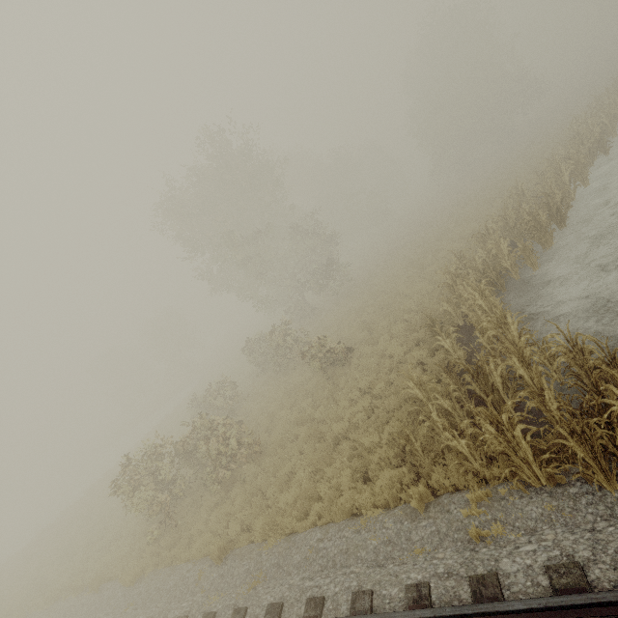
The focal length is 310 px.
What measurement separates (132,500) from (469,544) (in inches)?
458

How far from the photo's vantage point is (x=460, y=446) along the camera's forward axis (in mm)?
6227

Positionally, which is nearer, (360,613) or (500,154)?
(360,613)

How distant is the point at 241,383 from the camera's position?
82.1 feet

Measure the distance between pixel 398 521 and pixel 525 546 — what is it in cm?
233

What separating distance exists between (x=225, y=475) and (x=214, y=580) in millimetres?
4256

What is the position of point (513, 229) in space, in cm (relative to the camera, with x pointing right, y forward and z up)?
(922, 1395, 360)

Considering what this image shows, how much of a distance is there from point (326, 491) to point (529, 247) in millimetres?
10908

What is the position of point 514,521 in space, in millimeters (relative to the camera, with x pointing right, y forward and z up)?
(3258, 4906, -3381)

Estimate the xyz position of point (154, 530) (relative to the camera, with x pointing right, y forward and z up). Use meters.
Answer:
(-5.94, 11.92, -8.55)

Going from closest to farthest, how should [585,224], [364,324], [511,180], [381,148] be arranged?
1. [585,224]
2. [364,324]
3. [511,180]
4. [381,148]

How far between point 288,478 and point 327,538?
3305 mm

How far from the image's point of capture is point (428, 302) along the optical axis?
567 inches

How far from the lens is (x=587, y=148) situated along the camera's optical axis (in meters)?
16.5

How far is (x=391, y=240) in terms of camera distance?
113 ft

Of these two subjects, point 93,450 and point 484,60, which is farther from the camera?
point 93,450

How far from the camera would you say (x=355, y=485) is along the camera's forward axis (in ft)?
25.7

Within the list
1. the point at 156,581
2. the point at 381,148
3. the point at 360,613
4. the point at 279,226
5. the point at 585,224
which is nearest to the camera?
the point at 360,613

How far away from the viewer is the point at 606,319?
25.9ft

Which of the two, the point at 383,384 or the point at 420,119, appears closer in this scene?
the point at 383,384
